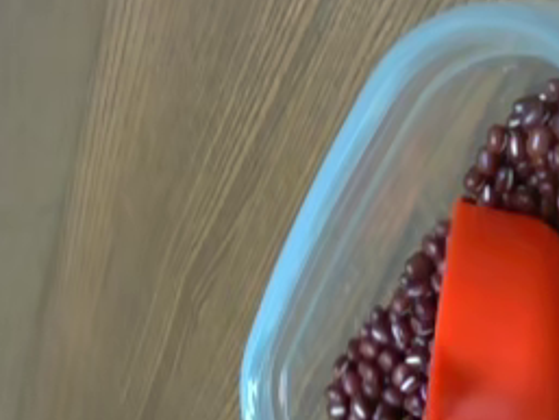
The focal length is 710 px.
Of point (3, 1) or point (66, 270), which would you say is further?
point (66, 270)

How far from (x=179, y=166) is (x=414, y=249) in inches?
8.35

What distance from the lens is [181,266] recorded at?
39.5 cm

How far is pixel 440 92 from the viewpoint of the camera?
153mm

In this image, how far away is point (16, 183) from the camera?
0.499 metres

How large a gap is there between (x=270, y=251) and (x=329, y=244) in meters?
0.143

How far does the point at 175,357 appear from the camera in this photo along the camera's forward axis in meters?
0.412

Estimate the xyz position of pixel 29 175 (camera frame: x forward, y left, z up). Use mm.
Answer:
(499, 161, 21)

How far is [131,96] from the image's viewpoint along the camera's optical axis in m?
0.422

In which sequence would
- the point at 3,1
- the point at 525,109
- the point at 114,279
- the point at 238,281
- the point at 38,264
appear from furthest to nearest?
1. the point at 38,264
2. the point at 114,279
3. the point at 3,1
4. the point at 238,281
5. the point at 525,109

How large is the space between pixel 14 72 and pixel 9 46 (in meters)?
0.018

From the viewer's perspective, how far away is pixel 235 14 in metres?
0.330

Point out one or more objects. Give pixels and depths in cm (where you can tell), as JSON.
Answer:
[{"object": "clear tub", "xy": [355, 216]}, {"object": "orange-red scoop", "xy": [499, 334], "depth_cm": 14.8}]

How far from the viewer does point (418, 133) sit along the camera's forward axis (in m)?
0.163

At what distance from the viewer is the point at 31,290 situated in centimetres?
57.8

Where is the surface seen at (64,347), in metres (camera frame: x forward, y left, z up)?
(0.559, 0.160, -0.105)

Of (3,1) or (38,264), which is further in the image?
(38,264)
